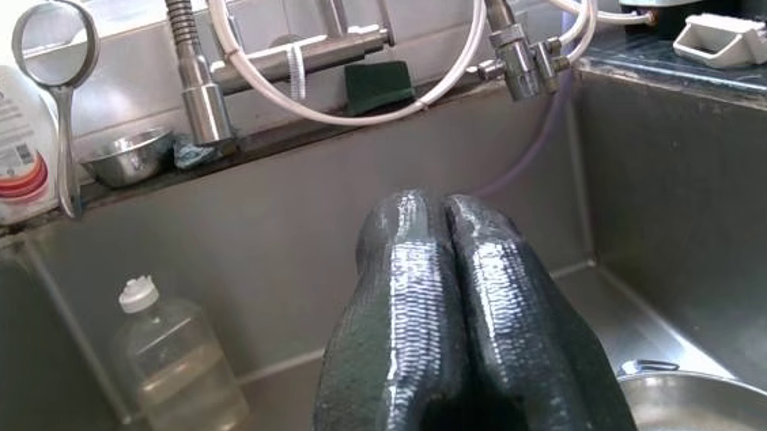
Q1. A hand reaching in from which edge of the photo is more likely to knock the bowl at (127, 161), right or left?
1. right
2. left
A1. 2

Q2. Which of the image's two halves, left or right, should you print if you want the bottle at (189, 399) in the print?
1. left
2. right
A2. 1

